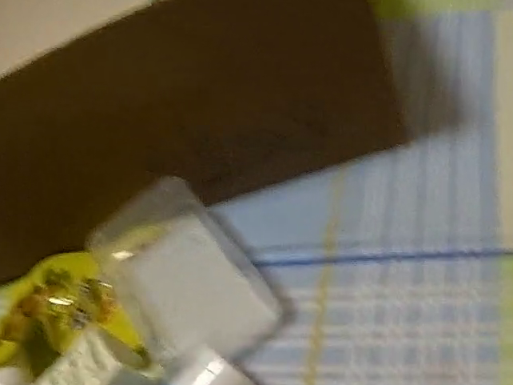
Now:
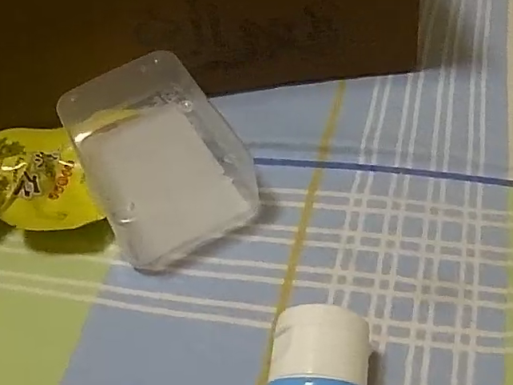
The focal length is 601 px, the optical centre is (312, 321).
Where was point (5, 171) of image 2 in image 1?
[58, 306]
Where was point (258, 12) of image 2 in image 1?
[247, 126]
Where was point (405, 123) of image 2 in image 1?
[401, 205]
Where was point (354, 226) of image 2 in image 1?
[363, 320]
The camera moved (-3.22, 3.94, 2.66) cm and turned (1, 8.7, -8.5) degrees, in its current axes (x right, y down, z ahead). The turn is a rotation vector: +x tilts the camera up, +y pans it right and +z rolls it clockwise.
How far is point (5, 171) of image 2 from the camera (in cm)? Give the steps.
In image 1: (58, 306)
Lens distortion: too large to triangulate
Depth ≈ 22.4 cm
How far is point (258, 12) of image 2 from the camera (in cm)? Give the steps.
In image 1: (247, 126)
Lens distortion: too large to triangulate
Depth ≈ 22.4 cm
